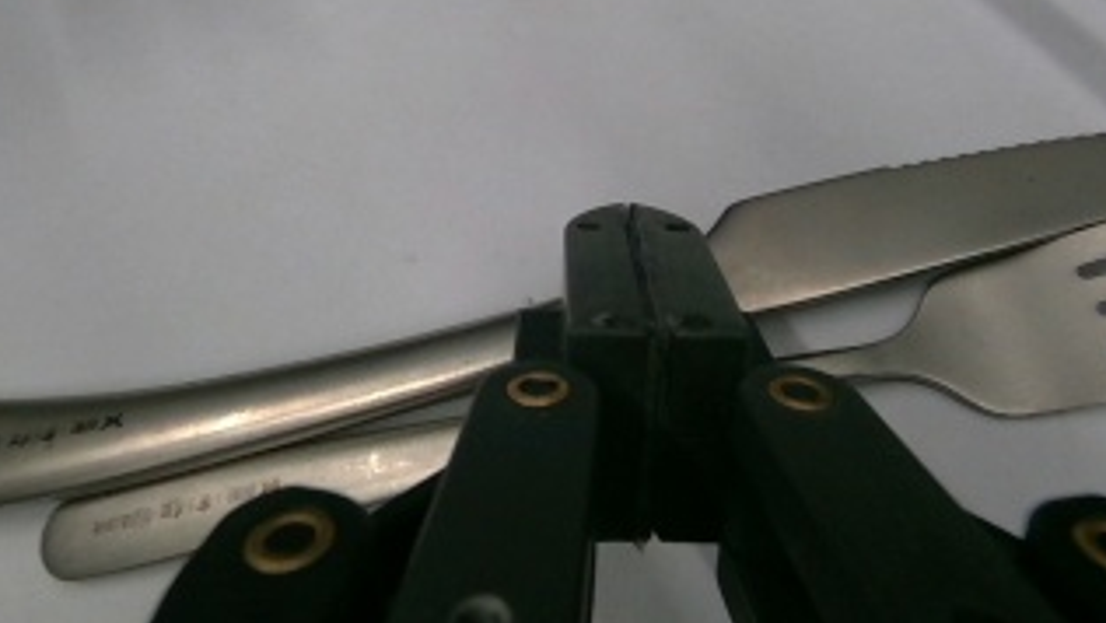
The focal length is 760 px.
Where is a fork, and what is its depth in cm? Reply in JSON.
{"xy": [1030, 323], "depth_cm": 10.9}
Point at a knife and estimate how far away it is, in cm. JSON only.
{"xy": [813, 239], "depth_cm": 11.9}
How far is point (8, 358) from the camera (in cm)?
13.3
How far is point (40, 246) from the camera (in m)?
0.143
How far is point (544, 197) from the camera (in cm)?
13.3
